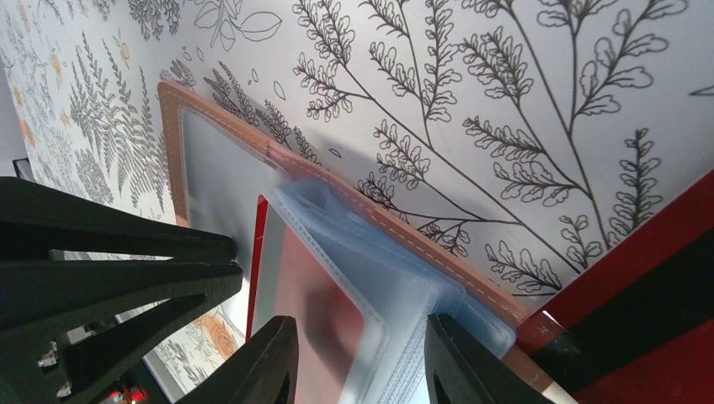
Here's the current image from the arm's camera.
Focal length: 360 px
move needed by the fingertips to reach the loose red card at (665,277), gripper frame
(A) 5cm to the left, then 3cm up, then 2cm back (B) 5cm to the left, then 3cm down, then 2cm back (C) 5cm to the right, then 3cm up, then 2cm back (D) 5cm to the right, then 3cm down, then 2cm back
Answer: C
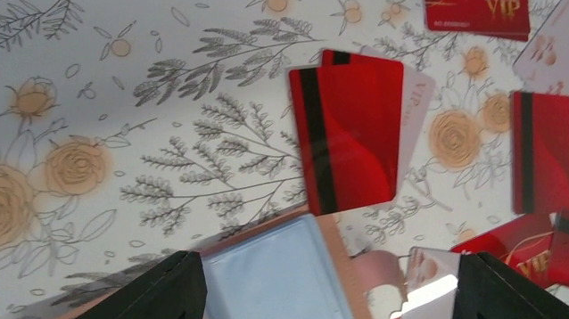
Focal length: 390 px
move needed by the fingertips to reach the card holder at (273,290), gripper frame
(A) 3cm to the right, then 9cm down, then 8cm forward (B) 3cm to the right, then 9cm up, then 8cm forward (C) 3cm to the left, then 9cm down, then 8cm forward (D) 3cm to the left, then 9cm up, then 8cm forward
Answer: C
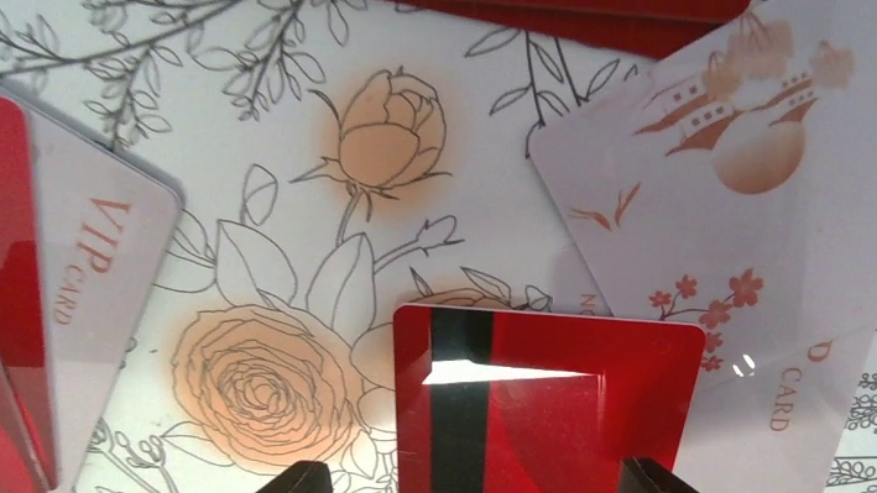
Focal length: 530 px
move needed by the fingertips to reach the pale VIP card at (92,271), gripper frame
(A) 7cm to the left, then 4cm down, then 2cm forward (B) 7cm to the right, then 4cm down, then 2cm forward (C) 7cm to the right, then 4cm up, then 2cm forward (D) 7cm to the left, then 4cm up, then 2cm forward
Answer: D
